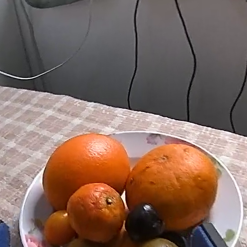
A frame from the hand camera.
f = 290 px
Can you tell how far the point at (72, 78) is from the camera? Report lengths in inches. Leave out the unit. 24.5
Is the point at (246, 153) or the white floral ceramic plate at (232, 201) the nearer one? white floral ceramic plate at (232, 201)
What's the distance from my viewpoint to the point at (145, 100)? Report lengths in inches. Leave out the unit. 21.5
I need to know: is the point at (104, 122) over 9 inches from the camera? yes
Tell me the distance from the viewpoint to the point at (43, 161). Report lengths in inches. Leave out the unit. 12.6
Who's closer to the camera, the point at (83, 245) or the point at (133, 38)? point at (83, 245)
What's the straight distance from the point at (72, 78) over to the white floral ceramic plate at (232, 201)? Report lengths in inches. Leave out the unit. 18.9
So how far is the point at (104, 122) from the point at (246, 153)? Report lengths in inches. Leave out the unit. 7.1
